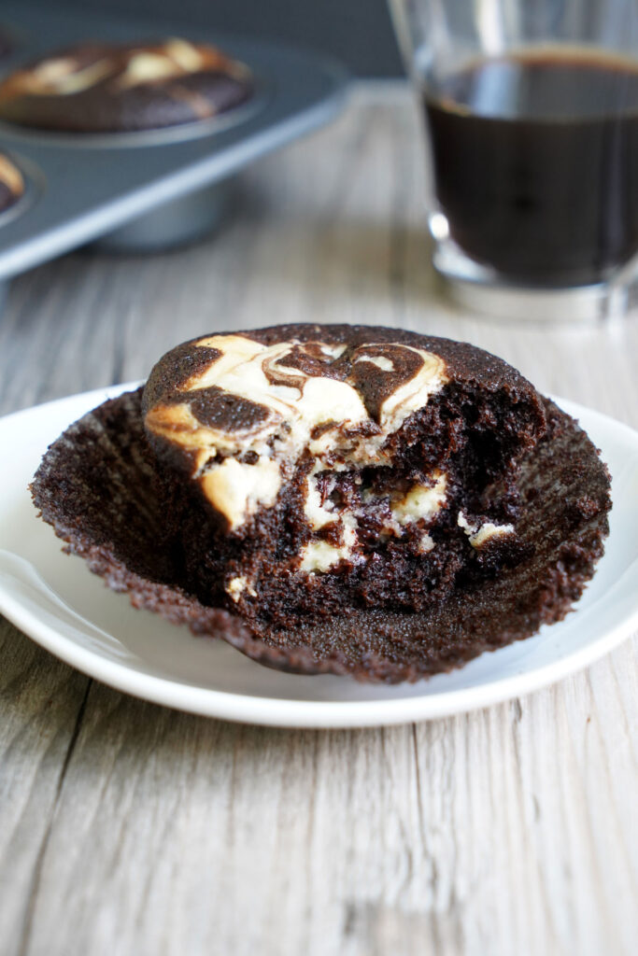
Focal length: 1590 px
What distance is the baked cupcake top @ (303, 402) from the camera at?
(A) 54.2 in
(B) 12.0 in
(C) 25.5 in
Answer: (B) 12.0 in
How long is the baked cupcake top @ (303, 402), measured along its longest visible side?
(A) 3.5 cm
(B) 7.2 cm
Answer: (B) 7.2 cm
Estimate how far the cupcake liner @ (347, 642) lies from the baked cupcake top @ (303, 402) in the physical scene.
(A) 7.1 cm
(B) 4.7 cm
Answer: (B) 4.7 cm
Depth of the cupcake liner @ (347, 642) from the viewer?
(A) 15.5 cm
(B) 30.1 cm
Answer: (B) 30.1 cm
